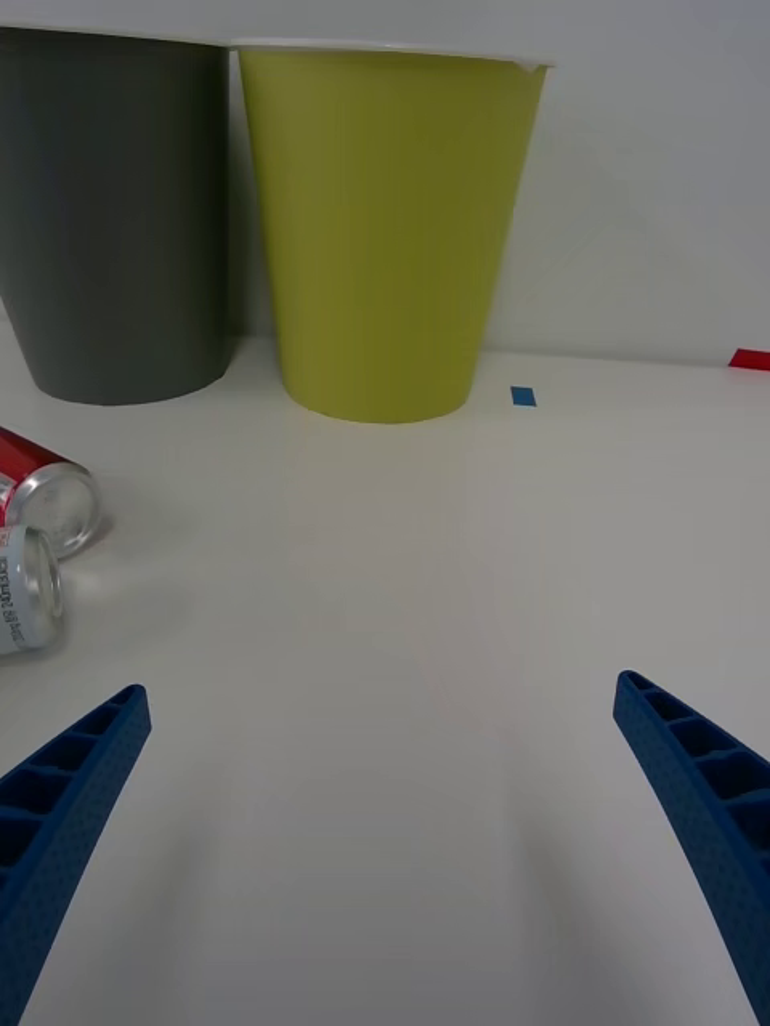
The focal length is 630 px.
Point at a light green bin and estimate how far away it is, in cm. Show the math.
Pixel: (392, 225)
Endpoints: (393, 53), (393, 422)
Size in the image = 422 − 53 = 369 px
True size ≈ 22.5 cm
Depth = focal length × true size / size in the image = 630 × 22.5 / 369 = 38.4 cm
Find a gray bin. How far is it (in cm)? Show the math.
Pixel: (113, 217)
Endpoints: (121, 37), (121, 404)
Size in the image = 404 − 37 = 367 px
True size ≈ 22.8 cm
Depth = focal length × true size / size in the image = 630 × 22.8 / 367 = 39.1 cm
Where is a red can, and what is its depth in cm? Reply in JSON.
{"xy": [40, 489], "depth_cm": 29.8}
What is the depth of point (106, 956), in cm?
18.3
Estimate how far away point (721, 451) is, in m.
0.467
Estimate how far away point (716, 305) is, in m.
0.584
